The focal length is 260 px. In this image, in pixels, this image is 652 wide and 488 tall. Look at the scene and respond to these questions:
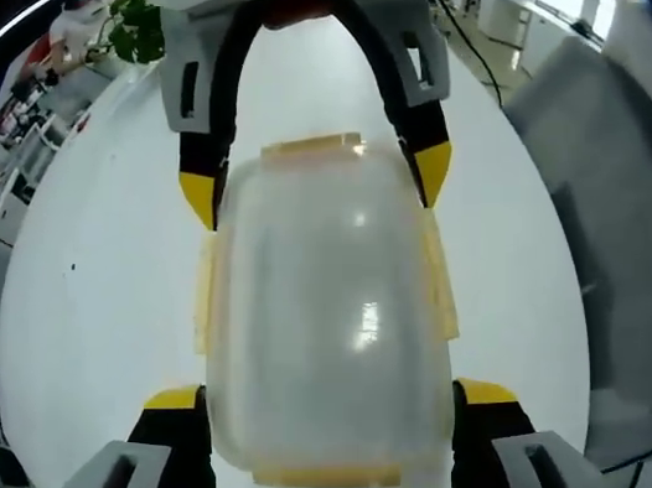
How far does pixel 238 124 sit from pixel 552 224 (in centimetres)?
36.9

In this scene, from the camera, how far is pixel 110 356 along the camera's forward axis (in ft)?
0.595

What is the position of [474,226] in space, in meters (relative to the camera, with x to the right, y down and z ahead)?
(0.124, -0.017, 0.196)

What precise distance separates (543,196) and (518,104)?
14.6 cm

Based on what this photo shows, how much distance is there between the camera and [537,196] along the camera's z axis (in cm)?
20.2

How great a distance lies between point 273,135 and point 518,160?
0.276 meters

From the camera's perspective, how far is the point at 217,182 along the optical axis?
0.135 meters

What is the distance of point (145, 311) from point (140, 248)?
73 mm

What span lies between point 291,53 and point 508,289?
48.2 cm

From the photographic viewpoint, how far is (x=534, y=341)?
0.147 metres

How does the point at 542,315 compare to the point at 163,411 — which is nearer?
the point at 163,411

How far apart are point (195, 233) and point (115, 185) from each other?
21.8 cm

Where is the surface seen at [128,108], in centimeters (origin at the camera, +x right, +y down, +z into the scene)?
(-47.3, -33.9, 43.5)

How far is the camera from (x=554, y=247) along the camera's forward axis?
0.177 m

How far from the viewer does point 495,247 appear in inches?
7.30

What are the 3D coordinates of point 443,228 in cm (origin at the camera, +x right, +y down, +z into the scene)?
(9.5, -1.4, 19.9)

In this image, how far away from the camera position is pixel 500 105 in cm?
27.2

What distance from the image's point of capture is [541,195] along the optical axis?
20.2cm

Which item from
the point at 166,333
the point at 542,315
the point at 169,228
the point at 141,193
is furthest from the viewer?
the point at 141,193

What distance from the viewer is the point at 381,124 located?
10.27 inches

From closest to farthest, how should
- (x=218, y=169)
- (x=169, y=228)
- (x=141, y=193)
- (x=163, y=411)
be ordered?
(x=163, y=411) < (x=218, y=169) < (x=169, y=228) < (x=141, y=193)

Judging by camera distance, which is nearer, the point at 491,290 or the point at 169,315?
the point at 491,290

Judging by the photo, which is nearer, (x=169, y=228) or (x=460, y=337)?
(x=460, y=337)
